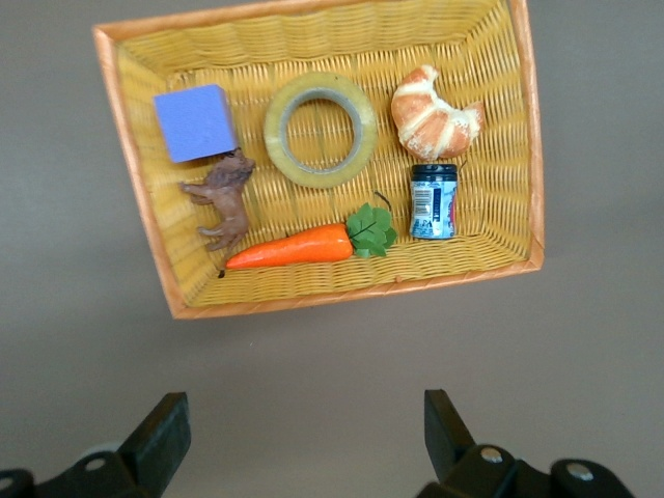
To land the fingertips on the tape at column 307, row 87, translate the gripper 0.012 meters left, 0.189 meters up and 0.245 meters forward.
The fingertips would draw even with the croissant after a forward move of 0.255 meters.
The side-to-side move that centers the gripper on the yellow basket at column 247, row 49 is 0.073 meters left.
In the plane normal to the approach direction, the tool must move to align with the croissant by 0.116 meters right and 0.152 meters up.
The axial distance from the jaws to the yellow basket is 0.263 meters.
